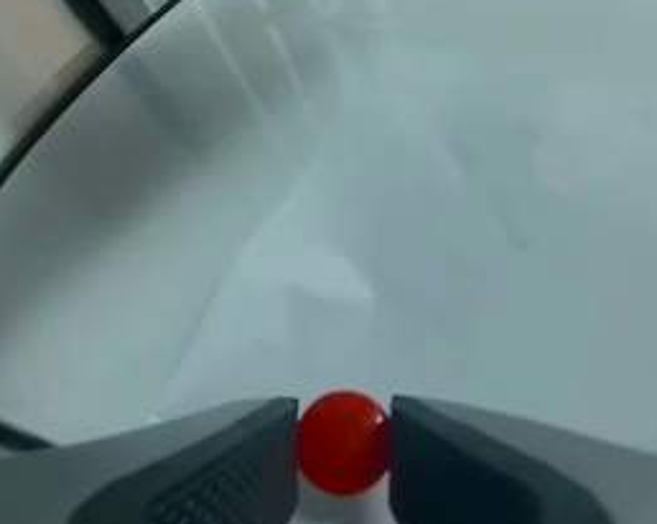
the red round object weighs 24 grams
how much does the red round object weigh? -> 24 grams
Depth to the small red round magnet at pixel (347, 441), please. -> about 11.4 centimetres
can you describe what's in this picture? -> two dark gripper fingers hold a shiny red round object in front of a pale, slightly creased whitish surface, with a dark curved edge at the upper left.
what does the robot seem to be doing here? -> it seems to be picking up or moving a small round red object with its gripper.
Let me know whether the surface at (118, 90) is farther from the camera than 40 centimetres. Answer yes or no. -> no
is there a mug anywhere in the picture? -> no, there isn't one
